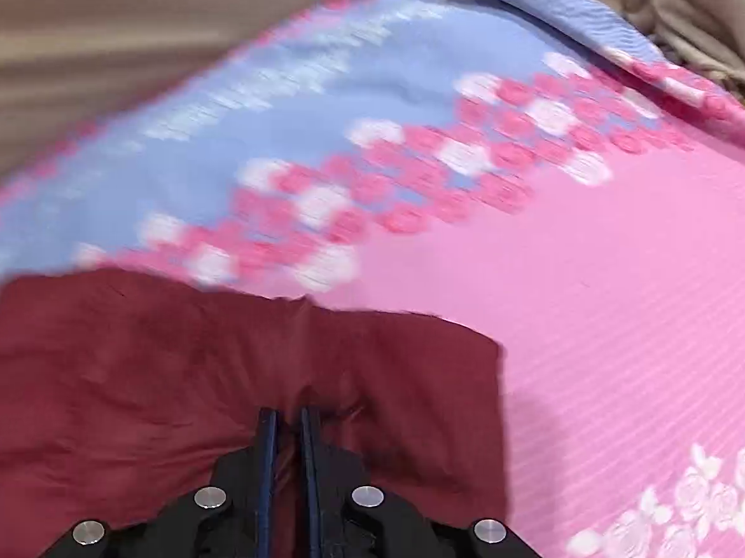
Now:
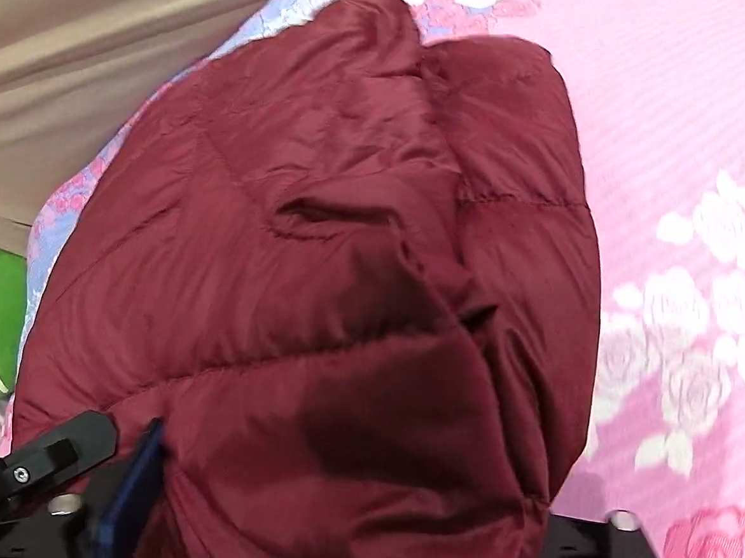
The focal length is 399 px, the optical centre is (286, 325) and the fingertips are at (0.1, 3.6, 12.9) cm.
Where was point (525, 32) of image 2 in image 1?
[504, 239]
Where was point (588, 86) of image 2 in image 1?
[554, 352]
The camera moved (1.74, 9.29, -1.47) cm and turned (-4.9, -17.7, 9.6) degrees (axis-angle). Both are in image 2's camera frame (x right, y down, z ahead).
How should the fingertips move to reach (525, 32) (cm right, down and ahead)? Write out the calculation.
Same point in image 1: (504, 239)
Lens distortion: too large to triangulate
Estimated depth ≈ 16.2 cm
Right of the camera ≈ 15.0 cm
Down from the camera ≈ -18.3 cm
Offset = (right, down, depth) - fingertips = (15.0, -18.3, 16.2) - (0.1, 3.6, 12.9) = (14.9, -21.9, 3.3) cm
Would the fingertips close on that exact spot? no
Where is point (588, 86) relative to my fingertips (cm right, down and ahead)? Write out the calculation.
Same point in image 1: (554, 352)
Lens distortion: too large to triangulate
Estimated depth ≈ 12.2 cm
Right of the camera ≈ 14.5 cm
Down from the camera ≈ -11.5 cm
Offset = (right, down, depth) - fingertips = (14.5, -11.5, 12.2) - (0.1, 3.6, 12.9) = (14.4, -15.1, -0.7) cm
Would the fingertips close on that exact spot? no
